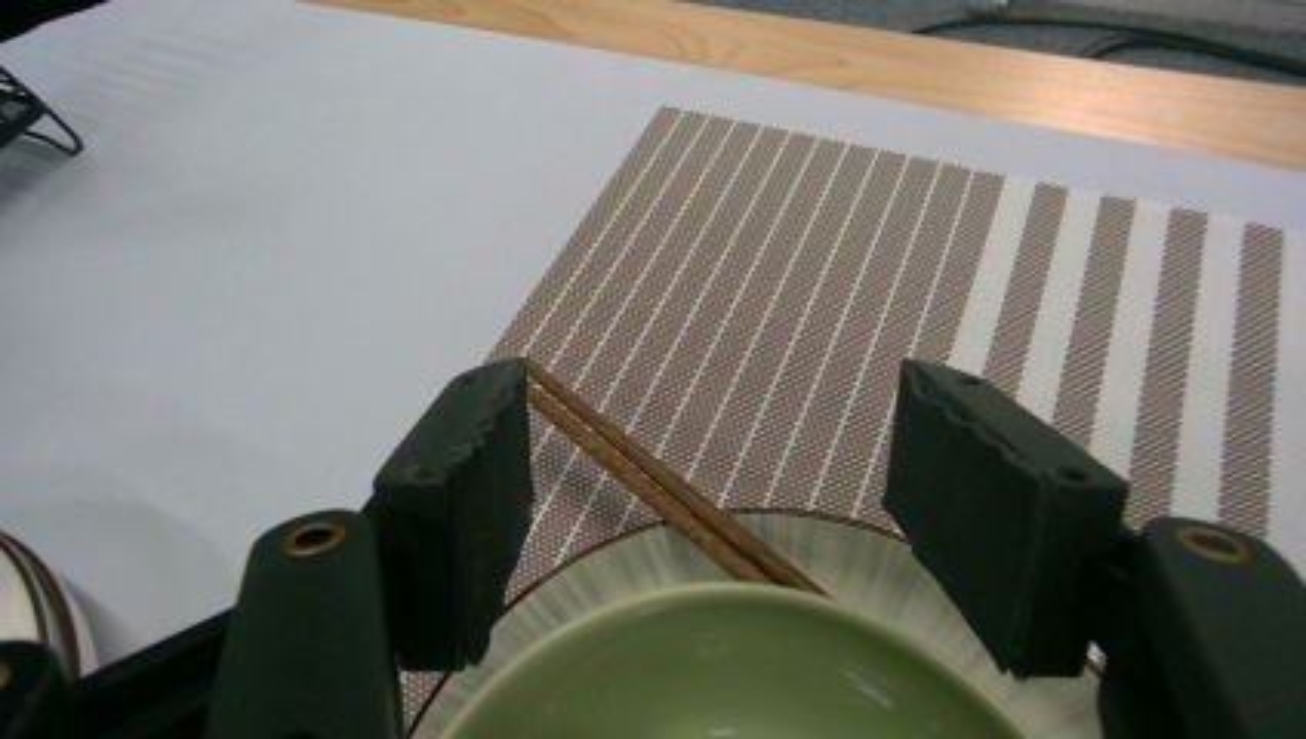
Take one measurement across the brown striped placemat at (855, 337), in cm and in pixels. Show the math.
Actual size ≈ 24.3 cm
Edges: (546, 276), (1272, 420)
Apparent size = sqrt((1272 - 546)^2 + (420 - 276)^2) = 740 px
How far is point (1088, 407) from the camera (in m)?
0.208
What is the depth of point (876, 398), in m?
0.220
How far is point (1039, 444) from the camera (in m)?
0.074
